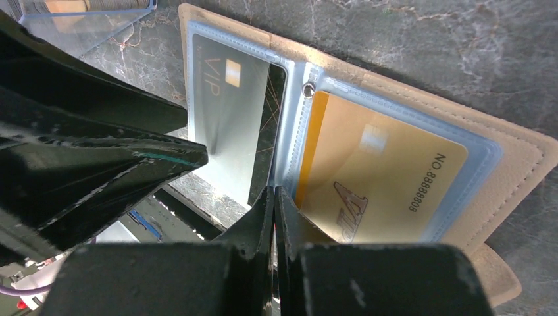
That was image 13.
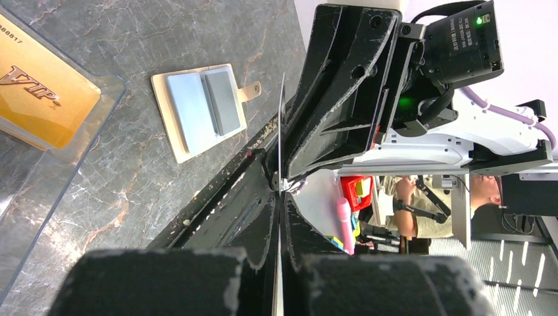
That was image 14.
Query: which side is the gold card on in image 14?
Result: left
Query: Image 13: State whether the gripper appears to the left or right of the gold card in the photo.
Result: left
